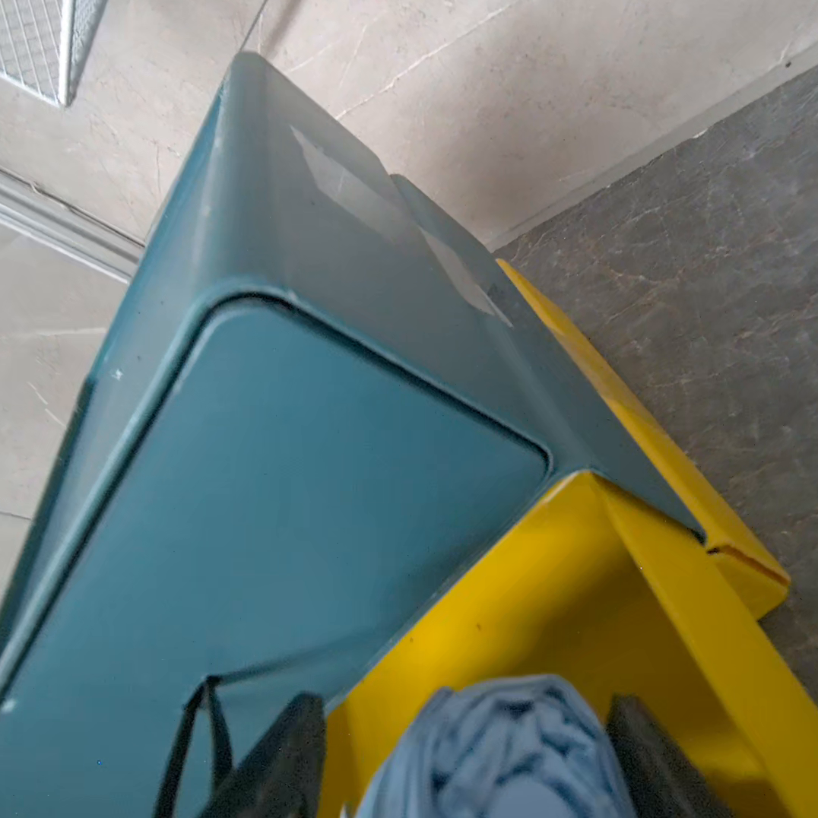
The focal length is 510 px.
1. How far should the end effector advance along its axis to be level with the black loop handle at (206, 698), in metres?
0.017 metres
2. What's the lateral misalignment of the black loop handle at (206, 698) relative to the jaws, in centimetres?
left 6.2 centimetres
